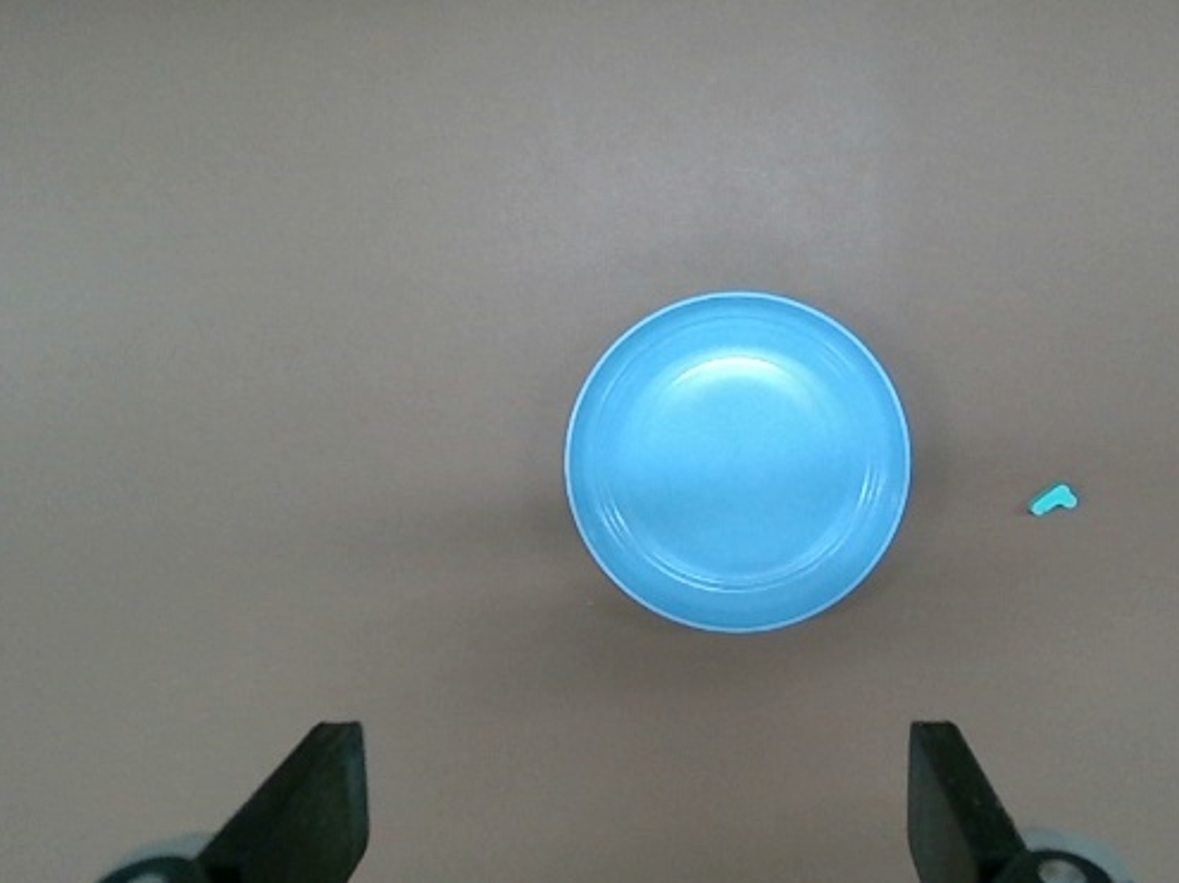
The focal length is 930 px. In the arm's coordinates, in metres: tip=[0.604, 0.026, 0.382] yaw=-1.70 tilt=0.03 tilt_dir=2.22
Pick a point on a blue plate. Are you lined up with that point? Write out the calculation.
Blue plate: at (734, 453)
Where the gripper would land: (696, 428)
Error right in the image ≈ 0.022 m
Error up in the image ≈ -0.015 m
Image right, in the arm's axes = (cos(yaw), sin(yaw)) = (cos(-1.70), sin(-1.70)) = (-0.129, -0.992)
Image up, in the arm's axes = (-sin(yaw), cos(yaw)) = (0.992, -0.129)
Move = error right × image right + error up × image up = 0.022 × (-0.129, -0.992) + (-0.015) × (0.992, -0.129) = (-0.018, -0.020) m
Target = tip + move = (0.604, 0.026) + (-0.018, -0.020) = (0.586, 0.006) m
Length of the move = √((-0.018)² + (-0.020)²) = 0.027 m
Lined up (within 0.02 m)? 0.027 ≥ 0.02, so no
